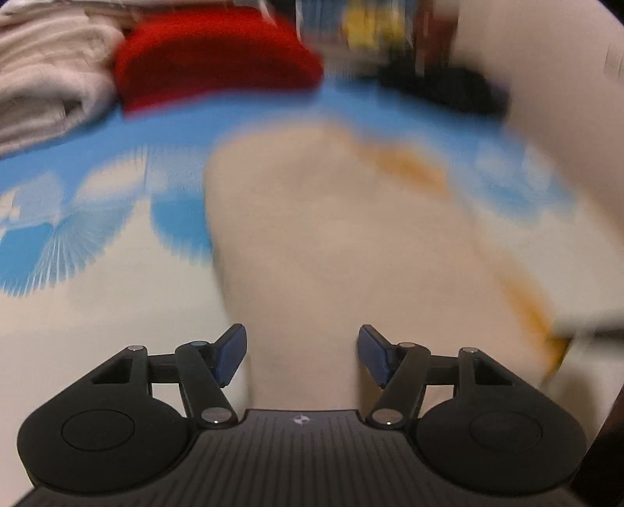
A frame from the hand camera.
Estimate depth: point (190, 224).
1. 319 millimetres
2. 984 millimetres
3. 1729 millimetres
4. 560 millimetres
1.
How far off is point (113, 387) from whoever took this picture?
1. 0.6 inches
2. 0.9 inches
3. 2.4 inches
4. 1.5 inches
3.
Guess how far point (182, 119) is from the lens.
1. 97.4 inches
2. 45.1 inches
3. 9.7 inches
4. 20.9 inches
4.
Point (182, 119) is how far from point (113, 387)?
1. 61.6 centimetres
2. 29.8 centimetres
1.
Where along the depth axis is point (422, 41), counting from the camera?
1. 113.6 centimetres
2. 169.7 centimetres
1.
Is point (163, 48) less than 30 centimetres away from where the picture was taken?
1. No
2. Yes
1.
